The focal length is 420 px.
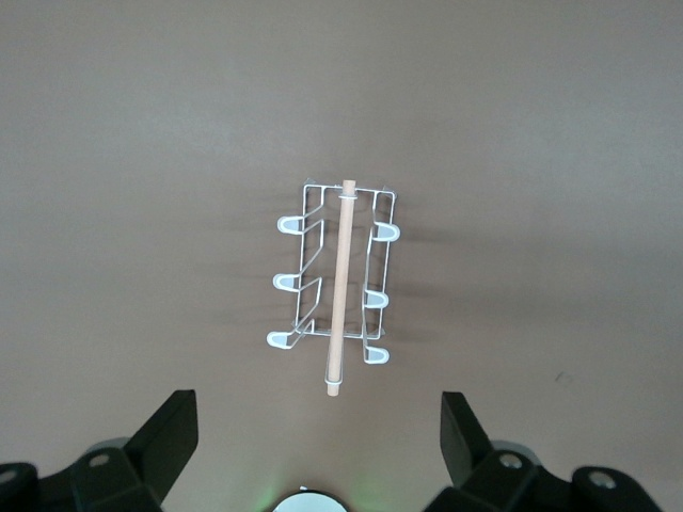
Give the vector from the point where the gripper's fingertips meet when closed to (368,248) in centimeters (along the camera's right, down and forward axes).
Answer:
(4.6, -8.1, 45.3)

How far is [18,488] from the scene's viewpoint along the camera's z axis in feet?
0.31

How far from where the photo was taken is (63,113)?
59.8cm

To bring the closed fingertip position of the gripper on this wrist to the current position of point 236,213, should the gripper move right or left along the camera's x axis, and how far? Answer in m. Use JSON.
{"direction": "left", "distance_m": 0.153}

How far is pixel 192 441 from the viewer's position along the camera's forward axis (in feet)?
0.49

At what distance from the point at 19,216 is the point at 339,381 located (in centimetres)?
55.7

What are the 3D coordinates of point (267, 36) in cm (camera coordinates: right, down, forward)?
(-10.8, -31.1, 57.1)

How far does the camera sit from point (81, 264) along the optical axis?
2.111ft

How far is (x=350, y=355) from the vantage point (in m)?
0.66

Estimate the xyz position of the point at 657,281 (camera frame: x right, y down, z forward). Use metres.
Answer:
(0.477, 0.031, 0.625)

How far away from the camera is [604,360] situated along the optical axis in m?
0.65

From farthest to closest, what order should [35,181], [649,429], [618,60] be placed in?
[649,429]
[35,181]
[618,60]

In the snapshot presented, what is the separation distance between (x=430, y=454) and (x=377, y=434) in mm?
98

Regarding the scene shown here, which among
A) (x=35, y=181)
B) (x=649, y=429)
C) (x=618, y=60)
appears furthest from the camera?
(x=649, y=429)

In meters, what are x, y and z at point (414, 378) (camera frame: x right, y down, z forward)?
(0.113, 0.190, 0.667)

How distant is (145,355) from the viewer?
67.2 cm

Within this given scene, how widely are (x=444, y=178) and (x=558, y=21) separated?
0.26m

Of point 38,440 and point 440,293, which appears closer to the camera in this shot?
point 440,293

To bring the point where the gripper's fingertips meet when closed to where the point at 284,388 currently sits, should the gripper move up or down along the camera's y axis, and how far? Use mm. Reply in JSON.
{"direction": "down", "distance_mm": 148}

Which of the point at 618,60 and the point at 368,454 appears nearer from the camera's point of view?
the point at 618,60

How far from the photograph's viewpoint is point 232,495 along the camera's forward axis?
0.72m

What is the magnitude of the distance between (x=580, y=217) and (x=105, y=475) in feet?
2.17

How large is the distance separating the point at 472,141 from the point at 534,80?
0.380 feet

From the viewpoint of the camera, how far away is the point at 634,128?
0.58 m

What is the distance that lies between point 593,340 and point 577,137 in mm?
315

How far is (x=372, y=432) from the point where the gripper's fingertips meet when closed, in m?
0.57
